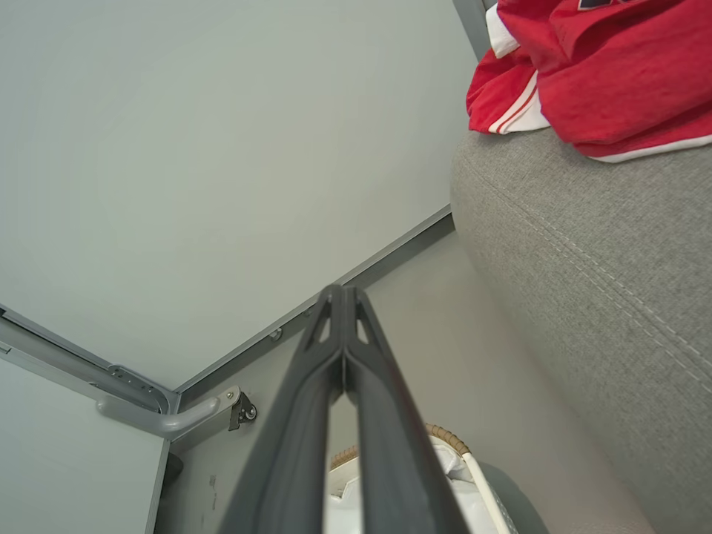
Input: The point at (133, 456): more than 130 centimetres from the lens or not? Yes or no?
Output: no
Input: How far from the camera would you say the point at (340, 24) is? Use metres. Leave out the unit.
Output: 0.520
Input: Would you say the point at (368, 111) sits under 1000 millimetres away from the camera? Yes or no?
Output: yes
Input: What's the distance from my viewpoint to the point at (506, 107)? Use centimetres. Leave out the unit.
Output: 31.8
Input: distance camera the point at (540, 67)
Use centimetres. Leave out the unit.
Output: 24.8
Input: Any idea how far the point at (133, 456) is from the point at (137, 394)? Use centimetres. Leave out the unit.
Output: 16.7
